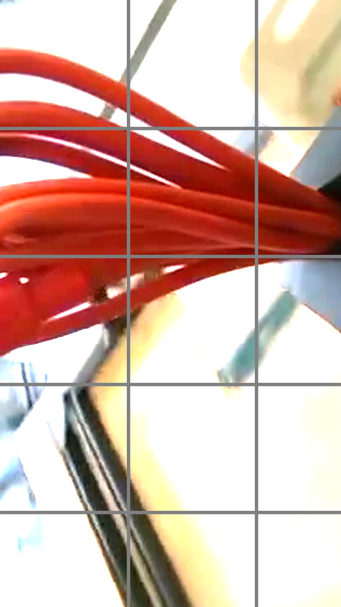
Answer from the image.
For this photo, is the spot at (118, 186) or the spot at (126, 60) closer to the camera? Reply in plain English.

When the spot at (118, 186) and the spot at (126, 60) are compared by distance to the camera, the closer is the spot at (118, 186).

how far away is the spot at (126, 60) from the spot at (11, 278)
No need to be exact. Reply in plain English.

The Euclidean distance from the spot at (11, 278) to the spot at (126, 60) measures 204 cm.

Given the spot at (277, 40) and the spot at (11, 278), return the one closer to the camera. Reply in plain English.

Looking at the spot at (277, 40) and the spot at (11, 278), what sits nearer the lens is the spot at (11, 278).

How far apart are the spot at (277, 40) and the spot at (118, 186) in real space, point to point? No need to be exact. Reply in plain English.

Measured in 3D, the distance from the spot at (277, 40) to the spot at (118, 186) is 35 cm.

